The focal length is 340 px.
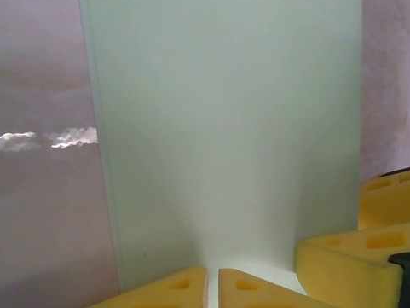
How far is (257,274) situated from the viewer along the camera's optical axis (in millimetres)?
109

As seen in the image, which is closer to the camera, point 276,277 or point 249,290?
point 249,290

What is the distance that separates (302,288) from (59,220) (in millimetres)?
92

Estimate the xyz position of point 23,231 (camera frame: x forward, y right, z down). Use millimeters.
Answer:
(64, -35, 15)

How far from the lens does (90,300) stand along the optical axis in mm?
74

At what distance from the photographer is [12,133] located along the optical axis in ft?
0.201

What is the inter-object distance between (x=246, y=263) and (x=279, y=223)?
1.8cm

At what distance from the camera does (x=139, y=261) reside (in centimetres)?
8.2

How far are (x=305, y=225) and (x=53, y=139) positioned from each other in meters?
0.089

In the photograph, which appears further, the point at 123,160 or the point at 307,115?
the point at 307,115

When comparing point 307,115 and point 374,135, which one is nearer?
point 307,115

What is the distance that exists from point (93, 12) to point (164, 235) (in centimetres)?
5.4

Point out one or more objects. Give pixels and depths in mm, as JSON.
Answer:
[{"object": "sheet", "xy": [225, 124], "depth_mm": 93}]

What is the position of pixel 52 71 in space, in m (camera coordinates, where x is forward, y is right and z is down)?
(0.065, -0.029, -0.016)

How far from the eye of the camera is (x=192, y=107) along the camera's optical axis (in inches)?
3.37

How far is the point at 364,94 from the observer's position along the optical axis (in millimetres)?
152

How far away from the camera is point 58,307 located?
7.0 cm

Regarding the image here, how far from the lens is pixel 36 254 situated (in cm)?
6.6
